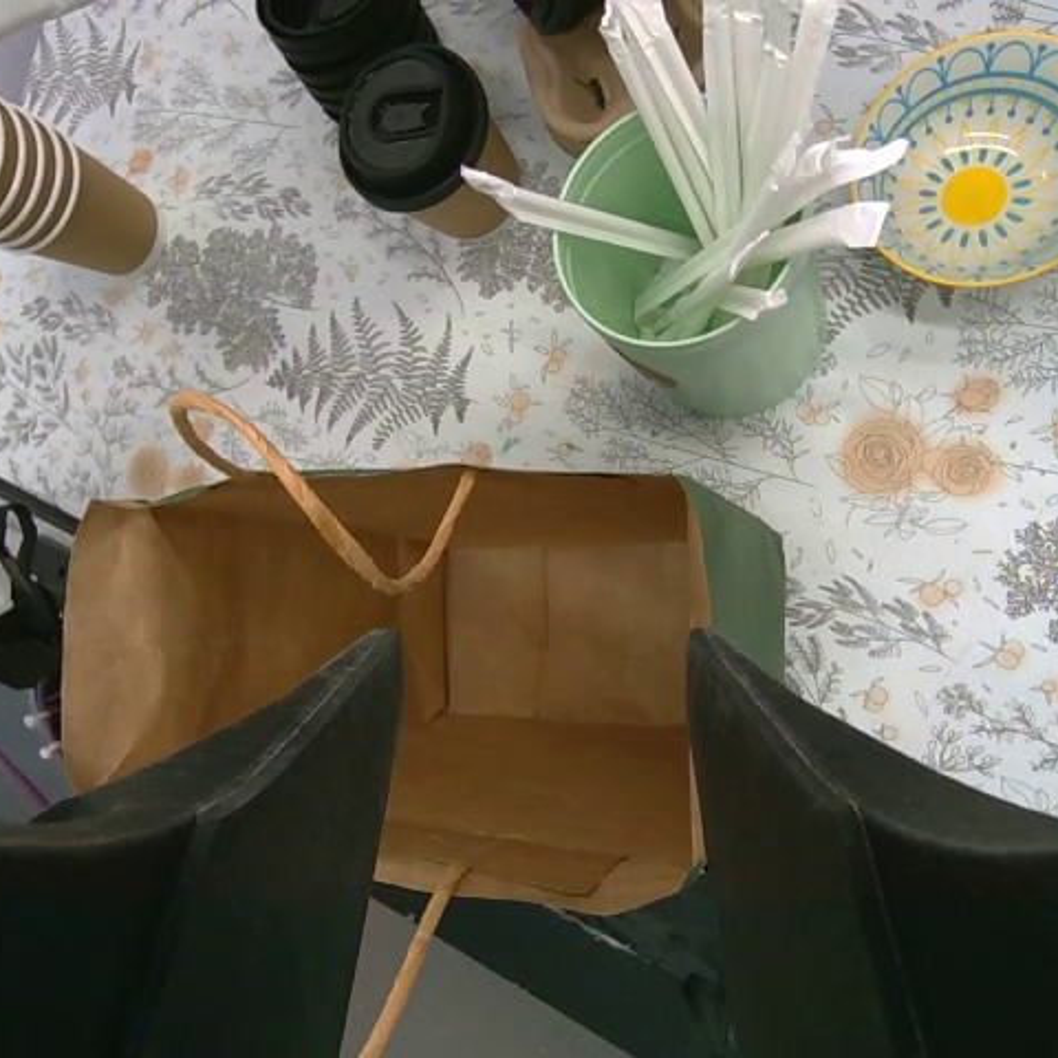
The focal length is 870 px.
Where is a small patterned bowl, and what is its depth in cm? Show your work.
Position in the image: (1021, 122)
Edge pixels: (950, 45), (1048, 269)
Span in the image = sqrt((1048 - 950)^2 + (269 - 45)^2) = 244 px
True span: about 11.9 cm
Distance from the camera = focal length * true span / span in the image = 870 * 11.9 / 244 = 42.4 cm
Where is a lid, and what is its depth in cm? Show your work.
Position in the image: (413, 111)
Edge pixels: (414, 45), (414, 210)
Span in the image = 210 - 45 = 165 px
True span: about 8.5 cm
Distance from the camera = focal length * true span / span in the image = 870 * 8.5 / 165 = 44.8 cm
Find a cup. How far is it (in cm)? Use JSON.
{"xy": [732, 373], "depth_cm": 39.6}
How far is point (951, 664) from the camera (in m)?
0.446
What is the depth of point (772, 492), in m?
0.482
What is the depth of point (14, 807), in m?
0.664
